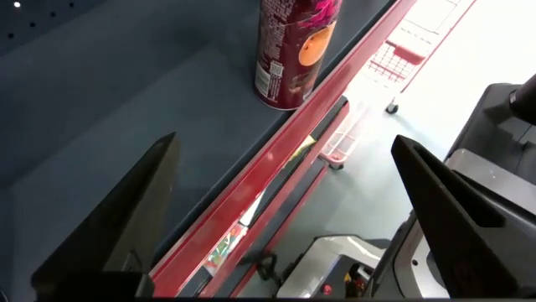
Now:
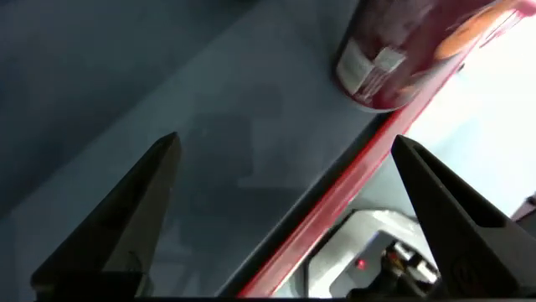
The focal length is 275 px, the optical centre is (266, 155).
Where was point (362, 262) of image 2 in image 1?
[327, 287]
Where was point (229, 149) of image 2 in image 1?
[180, 136]
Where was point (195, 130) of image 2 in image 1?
[155, 125]
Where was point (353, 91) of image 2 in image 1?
[265, 96]
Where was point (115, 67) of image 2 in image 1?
[96, 87]
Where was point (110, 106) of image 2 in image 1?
[92, 112]
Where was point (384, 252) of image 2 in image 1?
[349, 279]
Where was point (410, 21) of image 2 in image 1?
[279, 44]
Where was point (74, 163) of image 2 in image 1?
[62, 151]
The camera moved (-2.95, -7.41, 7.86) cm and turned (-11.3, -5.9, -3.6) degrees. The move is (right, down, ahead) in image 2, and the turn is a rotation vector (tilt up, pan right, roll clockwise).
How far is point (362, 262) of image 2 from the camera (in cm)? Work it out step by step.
Same point in image 1: (327, 287)
Lens distortion: small
With the camera's turn undone = (327, 287) rotated by (11.3, 5.9, 3.6) degrees = (346, 232)
Disparity in y = 232 - 262 = -30 px
Pixels from centre = 232 - 155 = 77 px
Depth = (focal length * move down - pixels from centre * move ahead) / disparity = (275 * (-7.41) - 77 * 7.86) / (-30) = (-2037.75 - 605.22) / (-30) = -2642.97 / (-30) = 88.1 cm
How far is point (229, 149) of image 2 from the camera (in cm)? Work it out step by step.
Same point in image 1: (180, 136)
Lens distortion: small
With the camera's turn undone = (180, 136) rotated by (11.3, 5.9, 3.6) degrees = (211, 77)
Disparity in y = 77 - 149 = -72 px
Pixels from centre = 77 - 155 = -78 px
Depth = (focal length * move down - pixels from centre * move ahead) / disparity = (275 * (-7.41) - (-78) * 7.86) / (-72) = (-2037.75 - (-613.08)) / (-72) = -1424.67 / (-72) = 19.8 cm
